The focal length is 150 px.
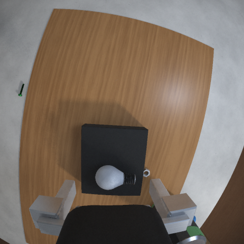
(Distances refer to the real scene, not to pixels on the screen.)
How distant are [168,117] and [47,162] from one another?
226 millimetres

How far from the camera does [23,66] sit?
22.4 cm

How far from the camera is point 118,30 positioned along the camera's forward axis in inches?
9.00

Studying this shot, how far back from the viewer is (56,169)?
0.247 metres

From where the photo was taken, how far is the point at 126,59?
235 millimetres

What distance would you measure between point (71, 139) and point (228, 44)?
1.228 ft

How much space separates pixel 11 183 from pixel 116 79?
30.1cm

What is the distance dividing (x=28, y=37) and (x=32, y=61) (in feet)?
0.180

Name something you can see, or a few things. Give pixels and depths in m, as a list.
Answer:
- bolt (21, 90): 0.225 m
- bulb (113, 177): 0.189 m
- nut (148, 173): 0.254 m
- box (113, 153): 0.219 m

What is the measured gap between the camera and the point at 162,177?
0.261m

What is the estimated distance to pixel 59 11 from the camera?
21.6 centimetres

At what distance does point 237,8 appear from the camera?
0.237 metres

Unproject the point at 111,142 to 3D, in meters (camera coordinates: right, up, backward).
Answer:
(-0.016, -0.030, -0.217)

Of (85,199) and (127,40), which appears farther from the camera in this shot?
(85,199)

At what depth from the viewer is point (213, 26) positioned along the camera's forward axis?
240 millimetres

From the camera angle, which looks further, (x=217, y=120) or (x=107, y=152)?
(x=217, y=120)

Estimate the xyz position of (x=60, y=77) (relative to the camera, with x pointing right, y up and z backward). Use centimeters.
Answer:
(-10.2, 7.4, -23.1)
